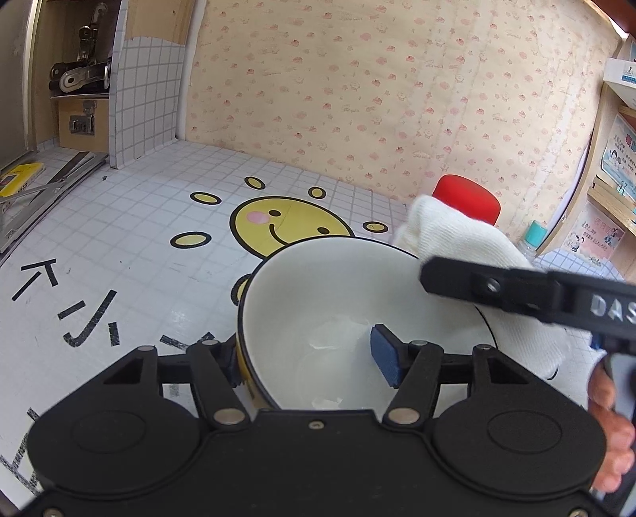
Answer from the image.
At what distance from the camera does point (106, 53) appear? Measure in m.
0.280

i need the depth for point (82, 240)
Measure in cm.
18.6

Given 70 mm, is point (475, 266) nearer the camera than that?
No.

